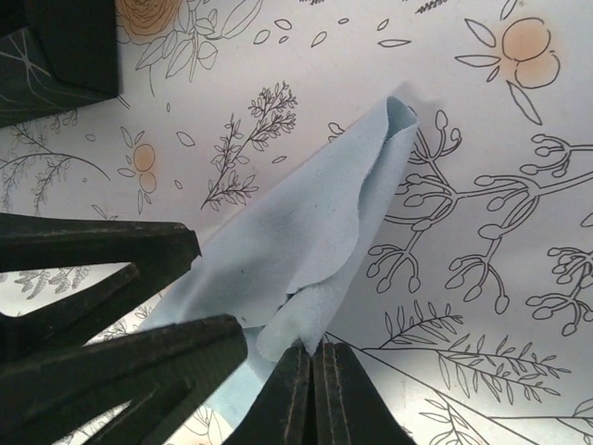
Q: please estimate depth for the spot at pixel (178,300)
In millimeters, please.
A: 149
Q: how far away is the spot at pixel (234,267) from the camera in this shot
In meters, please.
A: 0.135
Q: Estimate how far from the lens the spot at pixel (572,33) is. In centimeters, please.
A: 8.9
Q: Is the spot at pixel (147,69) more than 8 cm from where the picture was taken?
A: yep
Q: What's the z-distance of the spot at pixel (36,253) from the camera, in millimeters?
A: 98
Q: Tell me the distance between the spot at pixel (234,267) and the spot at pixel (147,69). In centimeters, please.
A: 8.8
